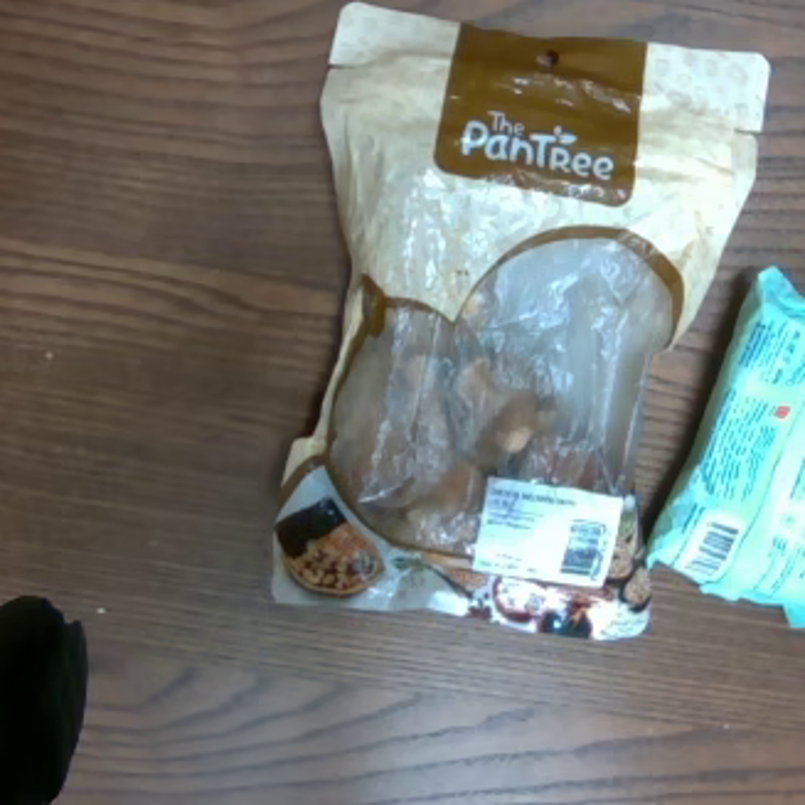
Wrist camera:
Q1. If you want to line up with the white barcode label seen at x=550, y=525, is it a left or a right move?
A1. Right

Q2. Could you work out the full three-part move from my fingertips to the snack pouch seen at x=545, y=156?
A2. 3 cm to the right, 2 cm up, 21 cm forward

Q3. how far away is the white barcode label seen at x=550, y=525 from the camera in this shot
A3. Roughly 28 cm

